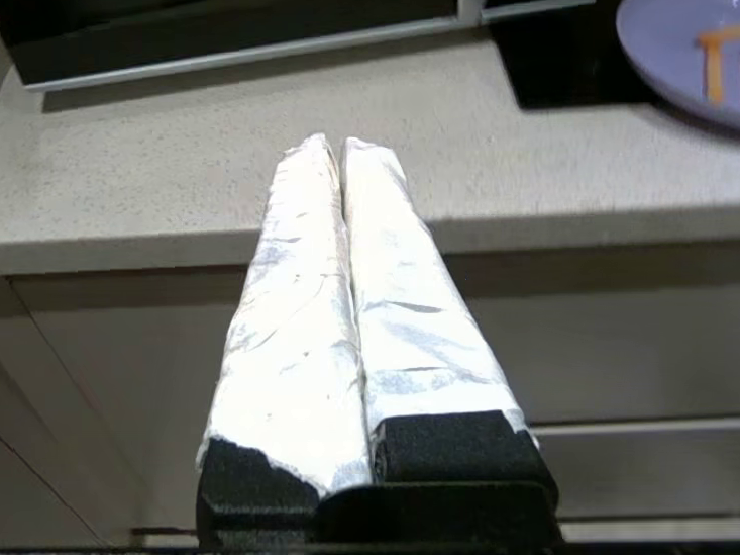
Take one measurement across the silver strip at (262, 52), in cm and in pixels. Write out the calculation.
True size ≈ 35.3 cm
Edges: (27, 89), (461, 21)
Size in the image = √((461 − 27)² + (89 − 21)²) = 439 px
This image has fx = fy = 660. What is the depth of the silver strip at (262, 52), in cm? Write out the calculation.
Distance = focal length × true size ÷ size in the image = 660 × 35.3 ÷ 439 = 53.1 cm
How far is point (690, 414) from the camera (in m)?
0.66
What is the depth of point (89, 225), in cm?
45.8
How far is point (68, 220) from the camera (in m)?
0.46
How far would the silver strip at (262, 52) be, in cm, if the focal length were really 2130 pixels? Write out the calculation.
Distance = focal length × true size ÷ size in the image = 2130 × 35.3 ÷ 439 = 171.3 cm
